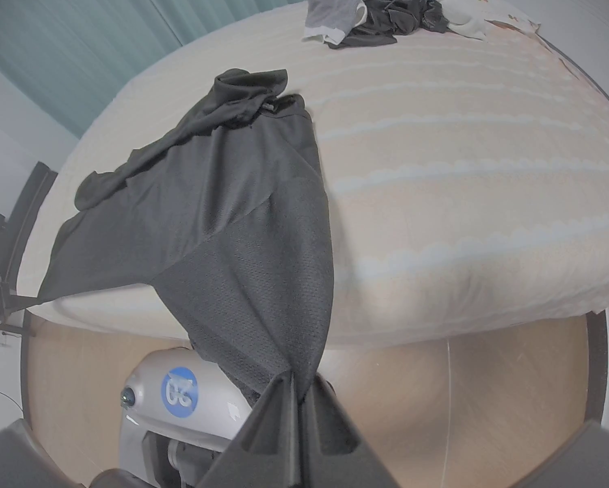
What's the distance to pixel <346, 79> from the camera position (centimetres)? About 26.0 cm.
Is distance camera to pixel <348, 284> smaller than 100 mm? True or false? false
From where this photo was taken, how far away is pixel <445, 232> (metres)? The depth is 0.149 m.
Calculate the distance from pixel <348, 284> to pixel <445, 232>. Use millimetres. I'd say 87 mm.
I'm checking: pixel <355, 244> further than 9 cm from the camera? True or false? true
